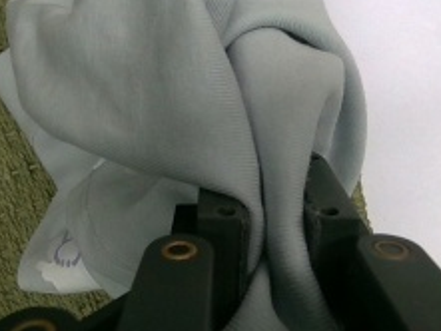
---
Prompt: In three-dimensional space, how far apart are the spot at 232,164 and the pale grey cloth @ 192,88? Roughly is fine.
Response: around 18 millimeters

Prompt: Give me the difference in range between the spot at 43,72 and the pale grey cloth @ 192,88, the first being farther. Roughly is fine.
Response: around 45 millimeters

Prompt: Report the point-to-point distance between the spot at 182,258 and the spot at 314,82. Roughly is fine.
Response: around 54 millimeters

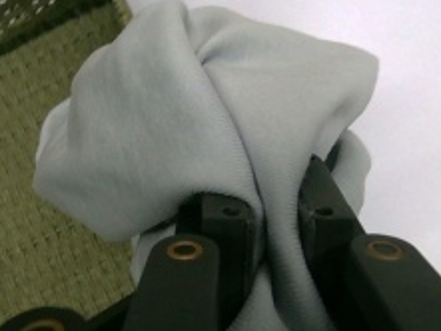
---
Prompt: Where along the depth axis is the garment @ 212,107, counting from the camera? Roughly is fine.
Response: around 95 millimeters

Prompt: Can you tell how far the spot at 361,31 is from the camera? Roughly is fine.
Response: around 416 millimeters

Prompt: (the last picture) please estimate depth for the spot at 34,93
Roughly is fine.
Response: around 399 millimeters

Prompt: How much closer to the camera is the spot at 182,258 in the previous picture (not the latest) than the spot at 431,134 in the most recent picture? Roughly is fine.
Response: 344 millimeters

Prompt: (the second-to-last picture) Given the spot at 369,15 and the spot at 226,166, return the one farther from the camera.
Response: the spot at 369,15

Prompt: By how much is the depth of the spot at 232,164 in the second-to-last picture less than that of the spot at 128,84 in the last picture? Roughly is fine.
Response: 20 millimeters

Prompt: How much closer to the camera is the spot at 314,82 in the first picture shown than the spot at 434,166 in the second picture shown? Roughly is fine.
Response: 314 millimeters

